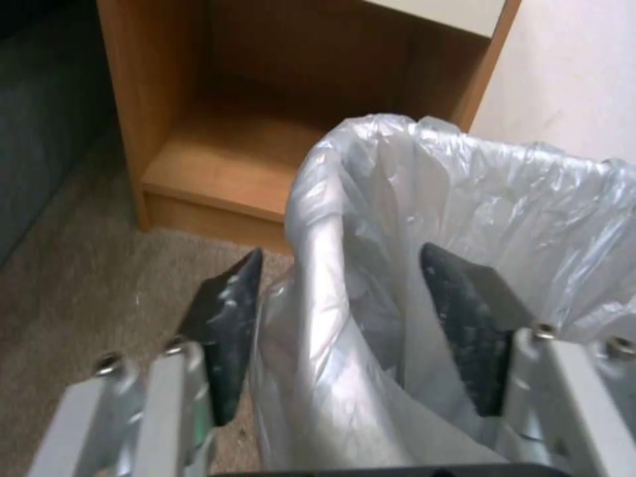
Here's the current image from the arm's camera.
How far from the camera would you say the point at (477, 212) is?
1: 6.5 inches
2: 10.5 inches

1

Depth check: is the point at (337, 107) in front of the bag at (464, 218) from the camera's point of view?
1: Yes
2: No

2

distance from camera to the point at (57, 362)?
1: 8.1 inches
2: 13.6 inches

2

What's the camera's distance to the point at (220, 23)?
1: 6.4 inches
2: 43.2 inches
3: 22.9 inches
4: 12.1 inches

3

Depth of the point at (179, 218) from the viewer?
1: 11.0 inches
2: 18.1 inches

2

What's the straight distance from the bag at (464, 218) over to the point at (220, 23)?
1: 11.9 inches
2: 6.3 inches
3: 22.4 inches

3

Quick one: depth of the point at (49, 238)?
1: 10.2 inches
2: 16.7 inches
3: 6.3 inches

2

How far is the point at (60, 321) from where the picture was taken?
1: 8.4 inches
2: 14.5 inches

2

